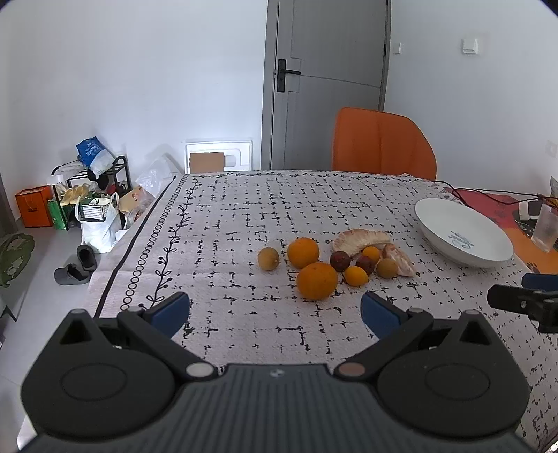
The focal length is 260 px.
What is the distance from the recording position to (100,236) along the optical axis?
1.38 m

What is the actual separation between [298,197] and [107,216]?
138.7cm

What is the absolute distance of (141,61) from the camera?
49.76 inches

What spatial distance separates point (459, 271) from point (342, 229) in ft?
0.64

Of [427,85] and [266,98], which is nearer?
[427,85]

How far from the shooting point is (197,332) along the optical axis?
21.8cm

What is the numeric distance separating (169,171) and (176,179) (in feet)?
3.54

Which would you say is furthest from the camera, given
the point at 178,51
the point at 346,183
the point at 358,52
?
the point at 358,52

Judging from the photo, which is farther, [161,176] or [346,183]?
[161,176]

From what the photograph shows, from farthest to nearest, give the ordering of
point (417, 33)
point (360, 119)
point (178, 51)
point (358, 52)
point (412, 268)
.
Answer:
point (358, 52), point (178, 51), point (417, 33), point (360, 119), point (412, 268)

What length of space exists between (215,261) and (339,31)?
1.79 meters

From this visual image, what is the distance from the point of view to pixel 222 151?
66.17 inches

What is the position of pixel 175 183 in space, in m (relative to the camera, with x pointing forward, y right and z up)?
(0.524, -0.218, 0.107)

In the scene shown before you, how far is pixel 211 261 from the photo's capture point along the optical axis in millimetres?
308

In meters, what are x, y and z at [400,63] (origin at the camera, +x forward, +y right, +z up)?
(1.317, 0.824, 1.135)

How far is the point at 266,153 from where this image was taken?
68.67 inches

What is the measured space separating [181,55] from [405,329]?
5.990 ft

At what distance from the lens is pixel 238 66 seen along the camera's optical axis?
55.51 inches

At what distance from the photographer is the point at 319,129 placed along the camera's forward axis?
1.69 m

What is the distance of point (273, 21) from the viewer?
49.20 inches

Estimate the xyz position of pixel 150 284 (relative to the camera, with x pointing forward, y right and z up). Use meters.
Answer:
(0.267, -0.144, -0.059)

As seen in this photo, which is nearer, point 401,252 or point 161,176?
point 401,252

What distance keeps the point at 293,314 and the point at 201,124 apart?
164.8 cm
